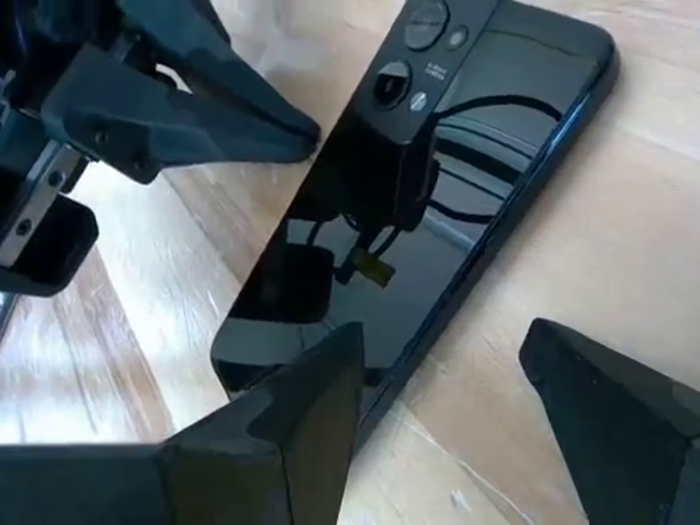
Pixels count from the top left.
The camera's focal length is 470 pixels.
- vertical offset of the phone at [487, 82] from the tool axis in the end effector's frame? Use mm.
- Move 57 mm up.
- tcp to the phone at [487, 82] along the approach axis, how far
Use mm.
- Approx. 41 mm.
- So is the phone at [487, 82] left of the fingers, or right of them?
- Hmm, right.
